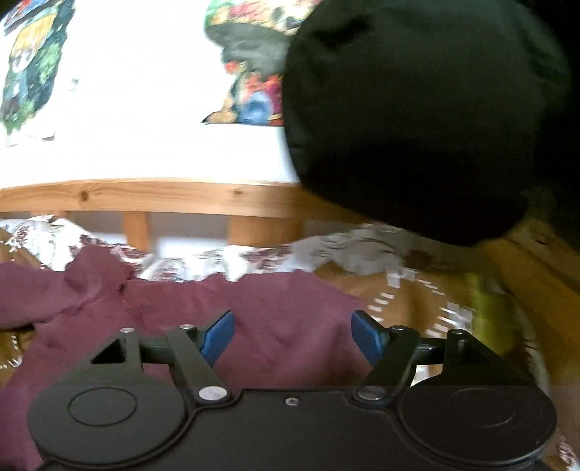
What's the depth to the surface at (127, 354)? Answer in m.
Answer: 0.070
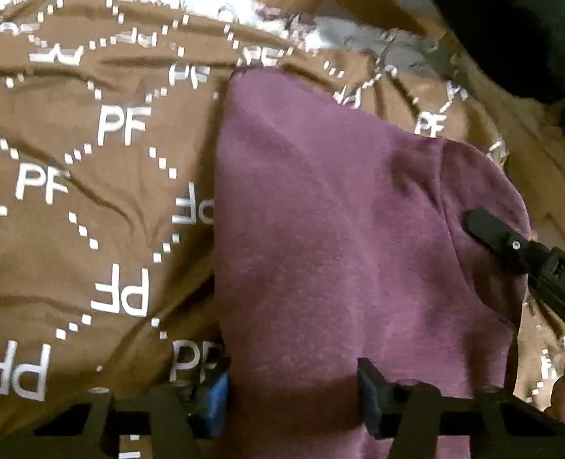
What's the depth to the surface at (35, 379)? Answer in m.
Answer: 0.133
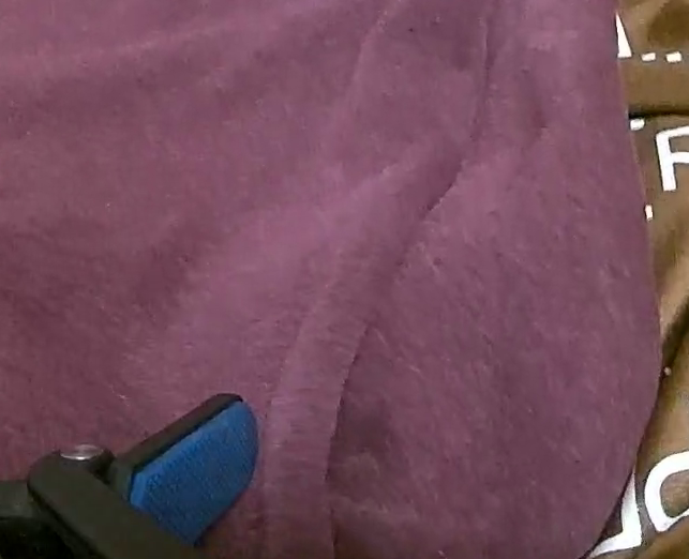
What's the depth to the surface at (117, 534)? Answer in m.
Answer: 0.079
